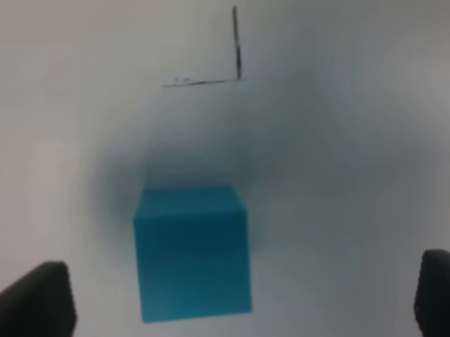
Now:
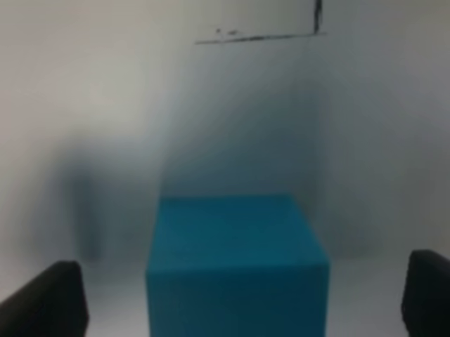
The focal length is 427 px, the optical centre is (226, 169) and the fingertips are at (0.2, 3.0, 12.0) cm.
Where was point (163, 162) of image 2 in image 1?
[144, 166]
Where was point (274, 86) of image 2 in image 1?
[216, 113]
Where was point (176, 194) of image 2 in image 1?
[154, 189]
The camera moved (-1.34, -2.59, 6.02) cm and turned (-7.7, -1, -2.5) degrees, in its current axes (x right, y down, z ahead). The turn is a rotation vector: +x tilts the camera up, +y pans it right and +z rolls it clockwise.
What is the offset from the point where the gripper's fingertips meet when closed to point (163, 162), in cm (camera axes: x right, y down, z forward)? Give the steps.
In image 1: (144, 166)
Lens distortion: small
Corrected for the turn = (144, 166) rotated by (7.7, 1, 2.5) degrees = (152, 105)
Shift in y = 105 - 162 = -57 px
Pixels from centre = 105 - 169 = -64 px
Depth = (focal length × move down - pixels from centre × move ahead) / shift = (427 × (-2.59) - (-64) × 6.02) / (-57) = (-1105.93 - (-385.28)) / (-57) = -720.65 / (-57) = 12.6 cm
Right of the camera = (x - centre x) × depth / focal length = (163 - 226) × 12.6 / 427 = -1.9 cm
Down from the camera = (y - centre y) × depth / focal length = (162 - 169) × 12.6 / 427 = -0.2 cm
Offset = (right, down, depth) - fingertips = (-1.9, -0.2, 12.6) - (0.2, 3.0, 12.0) = (-2.1, -3.2, 0.6) cm
Between the fingers? no
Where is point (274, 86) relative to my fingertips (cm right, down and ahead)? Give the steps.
In image 1: (216, 113)
Lens distortion: small
Corrected for the turn = (216, 113) rotated by (7.7, 1, 2.5) degrees = (227, 53)
Shift in x = 227 - 274 = -47 px
Pixels from centre = 227 - 226 = 1 px
Depth = (focal length × move right - pixels from centre × move ahead) / shift = (427 × (-1.34) - 1 × 6.02) / (-47) = (-572.18 - 6.02) / (-47) = -578.2 / (-47) = 12.3 cm
Right of the camera = (x - centre x) × depth / focal length = (274 - 226) × 12.3 / 427 = 1.4 cm
Down from the camera = (y - centre y) × depth / focal length = (86 - 169) × 12.3 / 427 = -2.4 cm
Offset = (right, down, depth) - fingertips = (1.4, -2.4, 12.3) - (0.2, 3.0, 12.0) = (1.2, -5.4, 0.3) cm
Between the fingers? no
